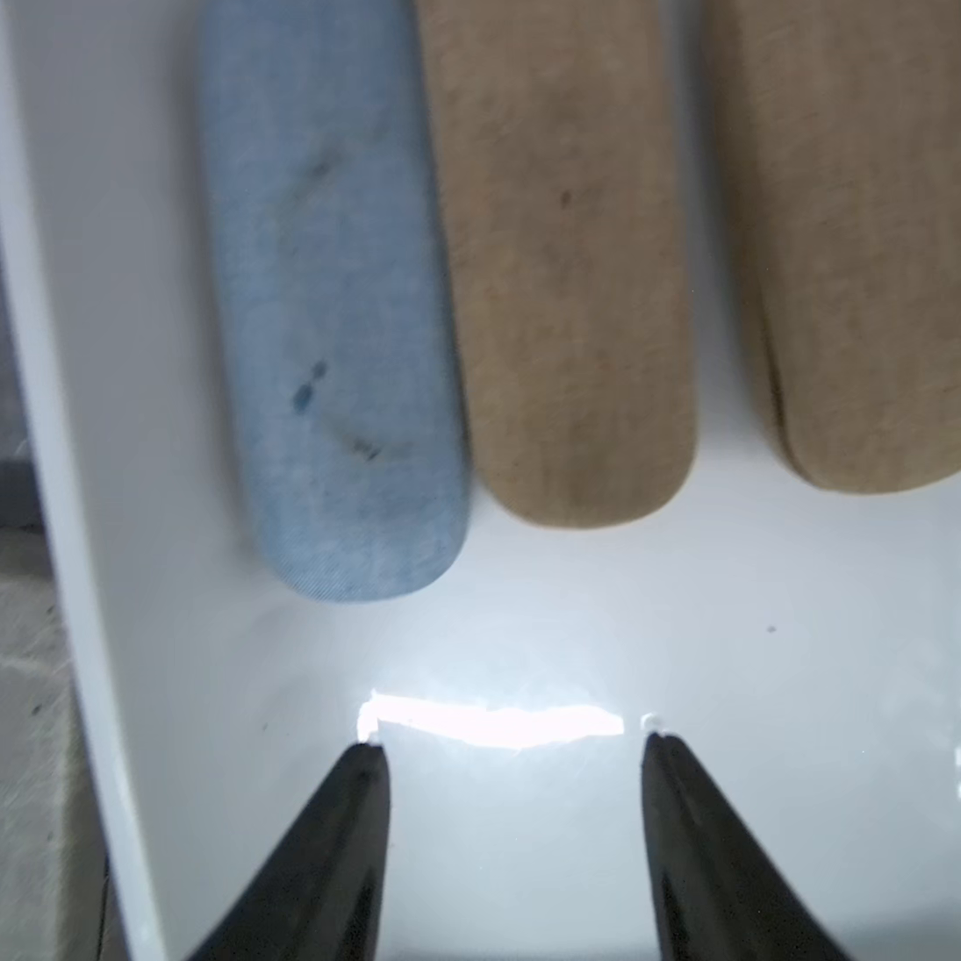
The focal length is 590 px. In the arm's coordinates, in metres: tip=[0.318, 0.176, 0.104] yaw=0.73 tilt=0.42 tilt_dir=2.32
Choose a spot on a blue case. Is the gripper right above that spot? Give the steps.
Blue case: pixel (312, 96)
Spot straight below the gripper: (520, 595)
Offset right in the image ≈ -0.052 m
Offset up in the image ≈ 0.125 m
Image right, in the arm's axes = (cos(yaw), sin(yaw)) = (cos(0.73), sin(0.73)) = (0.745, 0.667)
Image up, in the arm's axes = (-sin(yaw), cos(yaw)) = (-0.667, 0.745)
Move = offset right × image right + offset up × image up = -0.052 × (0.745, 0.667) + 0.125 × (-0.667, 0.745) = (-0.122, 0.058) m
Target = tip + move = (0.318, 0.176) + (-0.122, 0.058) = (0.196, 0.234) m
Distance to move = √((-0.122)² + 0.058²) = 0.135 m
Lined up (within 0.02 m)? 0.135 ≥ 0.02, so no
